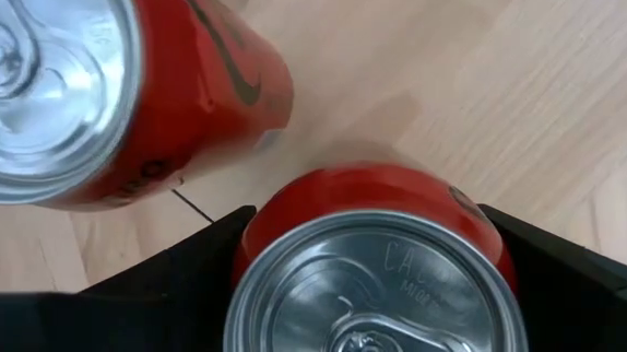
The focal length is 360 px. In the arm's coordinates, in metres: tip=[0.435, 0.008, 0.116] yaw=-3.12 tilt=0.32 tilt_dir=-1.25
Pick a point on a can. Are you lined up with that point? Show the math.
Can: at (374, 269)
Where the gripper would land: (368, 217)
Error right in the picture: about 0.001 m
Error up in the picture: about -0.001 m
Picture right, in the arm's axes = (cos(yaw), sin(yaw)) = (cos(-3.12), sin(-3.12)) = (-1.000, -0.022)
Picture up, in the arm's axes = (-sin(yaw), cos(yaw)) = (0.022, -1.000)
Move = error right * picture right + error up * picture up = 0.001 * (-1.000, -0.022) + (-0.001) * (0.022, -1.000) = (-0.001, 0.001) m
New position = tip + move = (0.435, 0.008) + (-0.001, 0.001) = (0.434, 0.009) m
Distance to move = sqrt((-0.001)^2 + 0.001^2) = 0.001 m
Lined up (within 0.02 m)? 0.001 < 0.02, so yes
